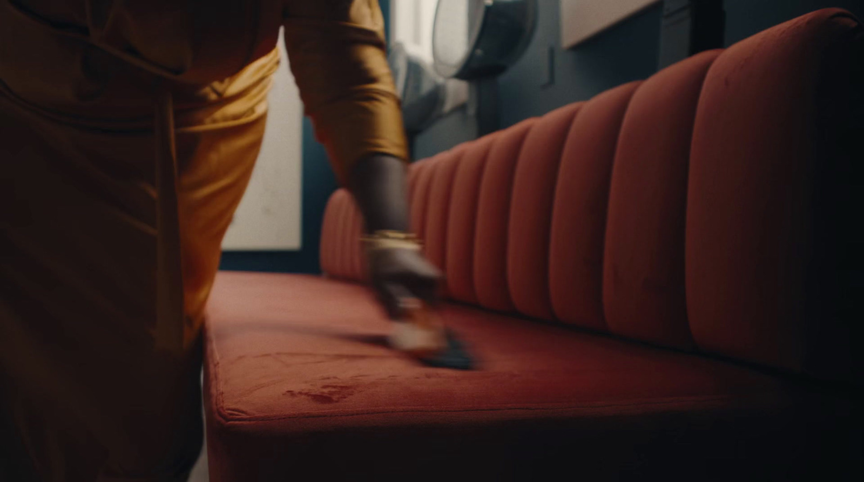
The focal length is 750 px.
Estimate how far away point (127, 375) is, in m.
0.978
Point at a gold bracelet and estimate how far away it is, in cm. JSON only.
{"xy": [391, 241], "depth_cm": 78.4}
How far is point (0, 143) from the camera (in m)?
0.905
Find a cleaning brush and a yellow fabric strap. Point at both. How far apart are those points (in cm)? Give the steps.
Cleaning brush: pixel (429, 338), depth ≈ 77.8 cm
Yellow fabric strap: pixel (167, 236), depth ≈ 90.1 cm
Difference across the image ≈ 33.3 cm
Depth difference = 90.1 - 77.8 = 12.3 cm
Distance = √(difference across the image² + depth difference²) = √(33.3² + 12.3²) = 35.5 cm
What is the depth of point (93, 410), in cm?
97.8
